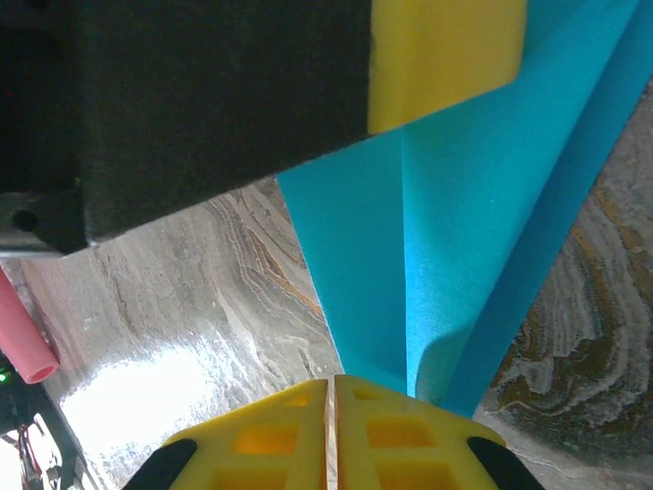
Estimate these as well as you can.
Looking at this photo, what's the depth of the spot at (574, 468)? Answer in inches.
3.3 inches
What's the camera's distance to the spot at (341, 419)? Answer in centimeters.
7.0 centimeters
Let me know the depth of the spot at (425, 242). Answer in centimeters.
9.2 centimeters
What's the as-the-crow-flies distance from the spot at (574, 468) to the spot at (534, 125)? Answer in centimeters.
7.2 centimeters
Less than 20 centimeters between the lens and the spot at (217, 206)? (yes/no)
yes
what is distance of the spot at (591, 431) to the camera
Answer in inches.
3.2 inches
